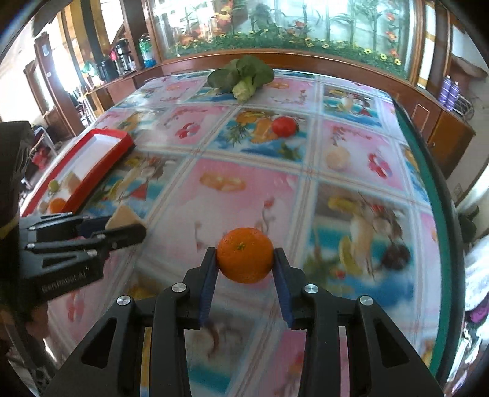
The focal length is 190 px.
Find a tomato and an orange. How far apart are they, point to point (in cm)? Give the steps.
Tomato: at (284, 126), depth ≈ 22.3 cm
Orange: at (245, 251), depth ≈ 10.4 cm
Offset in the image plane ≈ 13.6 cm
Depth offset = 22.3 − 10.4 = 11.9 cm
Total distance = √(offset in the image plane² + depth offset²) = √(13.6² + 11.9²) = 18.1 cm
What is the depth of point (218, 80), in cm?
32.3
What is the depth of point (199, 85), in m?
0.397
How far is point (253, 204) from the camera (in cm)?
18.0
